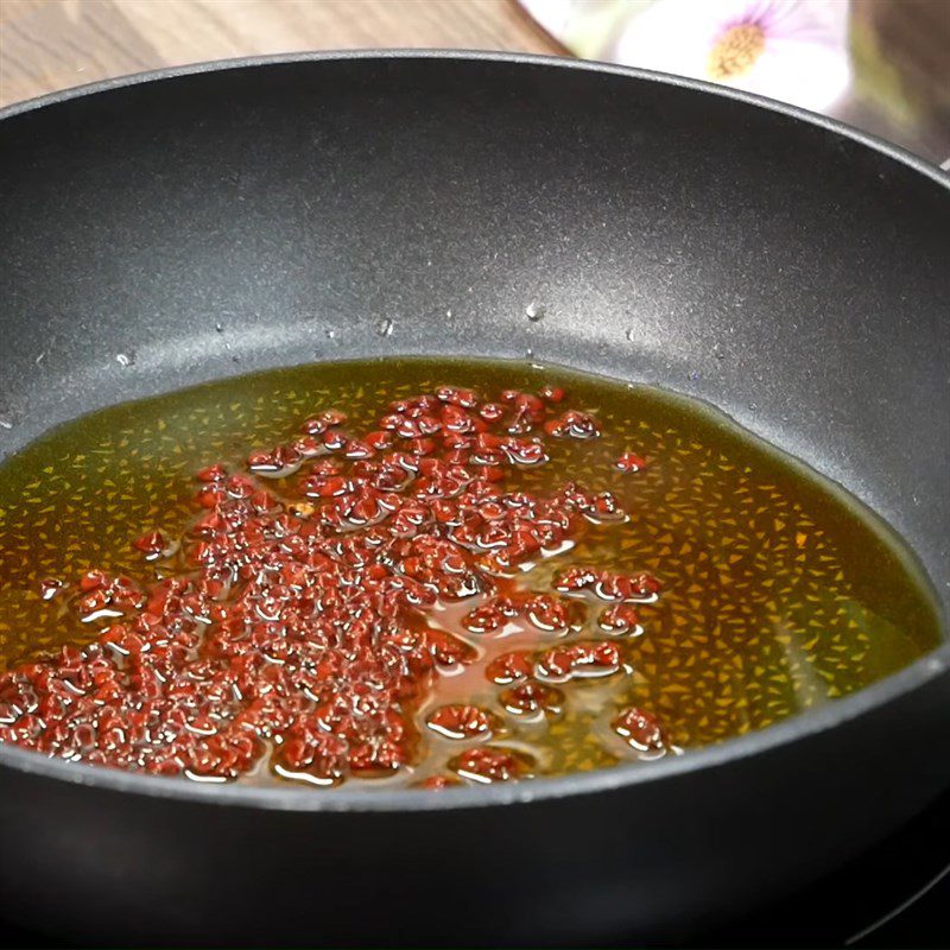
What distance separates pixel (648, 258) from the camera? 43.7 centimetres or so.
What's nearer the camera in this picture, the flower center or pixel (815, 654)? Pixel (815, 654), by the look of it.
Give me the range from the camera to the annatto seed at pixel (461, 721). Depth: 35.3 centimetres.
Guess how far pixel (169, 722) is from the lens. Depth: 35.4 centimetres.
Kindly provide the distance between the flower center at pixel (735, 51) and the annatto seed at pixel (461, 721). It's about 18.1 centimetres.
I'd like the distance from the camera to pixel (797, 386). 42.3 centimetres.
How far does pixel (648, 258) sit from pixel (815, 654)? About 9.6 centimetres, straight-line.
